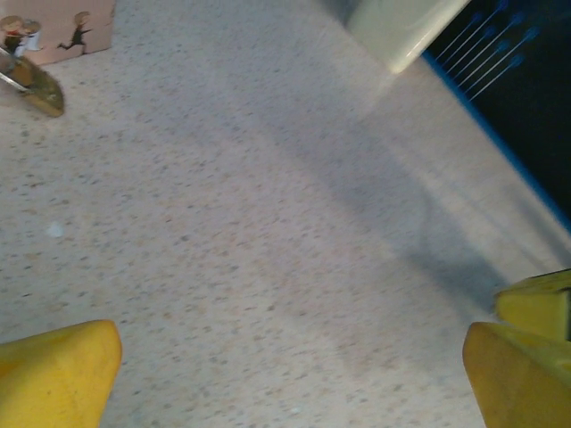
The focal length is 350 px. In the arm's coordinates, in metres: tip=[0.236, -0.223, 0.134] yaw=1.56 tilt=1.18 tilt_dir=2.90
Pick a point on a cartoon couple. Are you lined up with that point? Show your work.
Cartoon couple: at (20, 31)
Where the gripper would land if lowered straight down: (176, 402)
Offset right in the picture ≈ -0.145 m
Offset up in the picture ≈ 0.188 m
Picture right, in the arm's axes = (cos(yaw), sin(yaw)) = (cos(1.56), sin(1.56)) = (0.011, 1.000)
Picture up, in the arm's axes = (-sin(yaw), cos(yaw)) = (-1.000, 0.011)
Move = offset right · picture right + offset up · picture up = -0.145 · (0.011, 1.000) + 0.188 · (-1.000, 0.011) = (-0.190, -0.143) m
Goal = tip + move = (0.236, -0.223) + (-0.190, -0.143) = (0.046, -0.366) m
Length of the move = √((-0.190)² + (-0.143)²) = 0.238 m
Lined up (within 0.02 m)? 0.238 ≥ 0.02, so no
